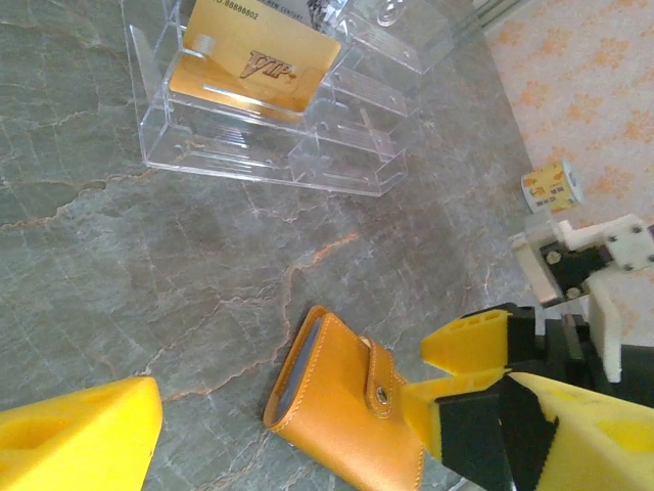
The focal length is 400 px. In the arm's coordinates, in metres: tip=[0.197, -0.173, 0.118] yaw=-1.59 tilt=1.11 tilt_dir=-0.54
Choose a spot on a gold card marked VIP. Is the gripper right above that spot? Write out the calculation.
Gold card marked VIP: at (257, 61)
Spot straight below the gripper: (144, 413)
Offset right in the picture ≈ 0.009 m
Offset up in the picture ≈ 0.168 m
Picture right, in the arm's axes = (cos(yaw), sin(yaw)) = (cos(-1.59), sin(-1.59)) = (-0.019, -1.000)
Picture up, in the arm's axes = (-sin(yaw), cos(yaw)) = (1.000, -0.019)
Move = offset right × picture right + offset up × picture up = 0.009 × (-0.019, -1.000) + 0.168 × (1.000, -0.019) = (0.168, -0.012) m
New position = tip + move = (0.197, -0.173) + (0.168, -0.012) = (0.365, -0.185) m
Length of the move = √(0.168² + (-0.012)²) = 0.168 m
Lined up (within 0.02 m)? 0.168 ≥ 0.02, so no
